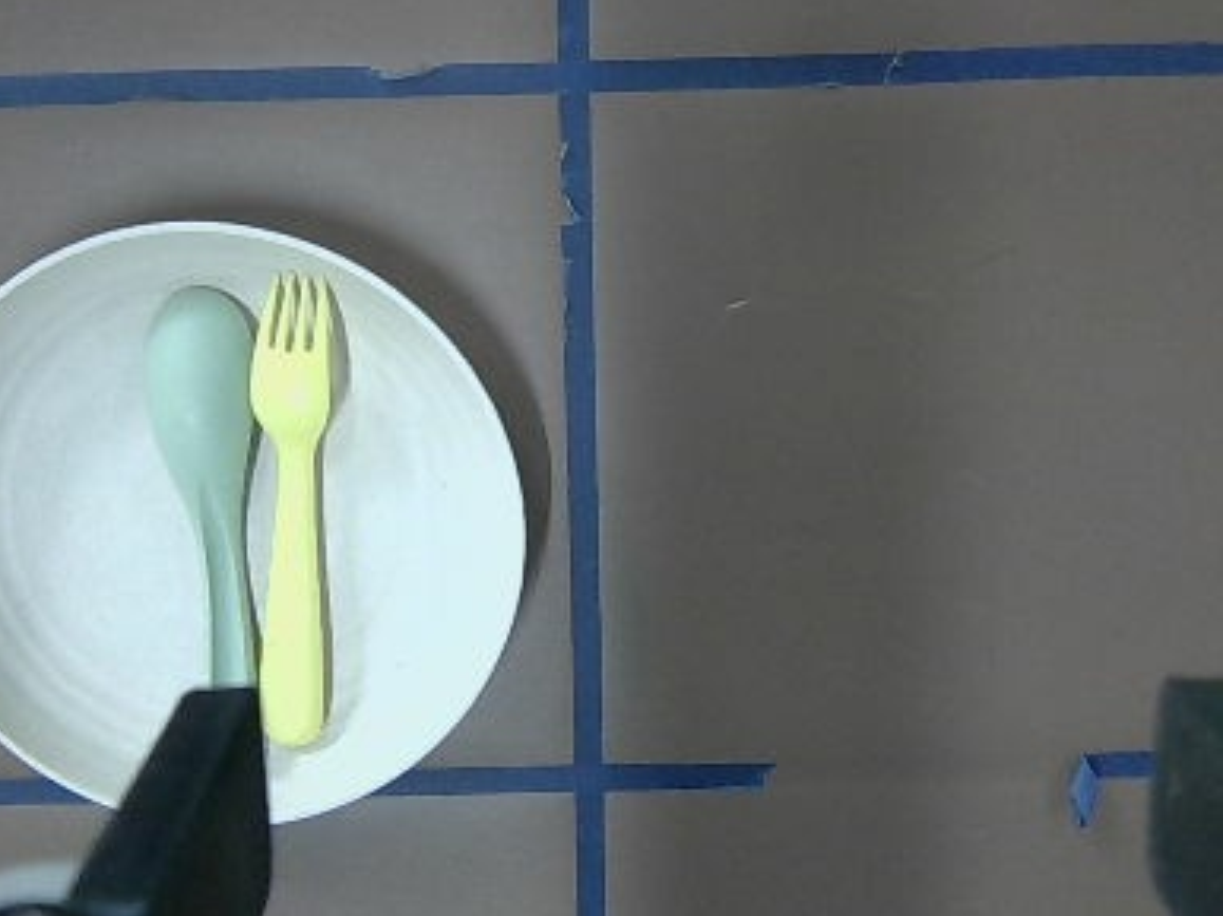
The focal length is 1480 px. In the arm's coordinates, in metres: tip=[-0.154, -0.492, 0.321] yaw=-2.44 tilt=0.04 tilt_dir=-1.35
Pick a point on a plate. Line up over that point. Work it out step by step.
Plate: pixel (39, 562)
Going straight down, the gripper lands at: (642, 308)
Gap right in the picture: about -0.201 m
Gap up in the picture: about -0.080 m
Picture right, in the arm's axes = (cos(yaw), sin(yaw)) = (cos(-2.44), sin(-2.44)) = (-0.764, -0.645)
Picture up, in the arm's axes = (-sin(yaw), cos(yaw)) = (0.645, -0.764)
Move = gap right * picture right + gap up * picture up = -0.201 * (-0.764, -0.645) + (-0.080) * (0.645, -0.764) = (0.102, 0.191) m
New position = tip + move = (-0.154, -0.492) + (0.102, 0.191) = (-0.052, -0.301) m
Length of the move = sqrt(0.102^2 + 0.191^2) = 0.217 m
Lined up before the move (within 0.02 m)? 0.217 >= 0.02, so no
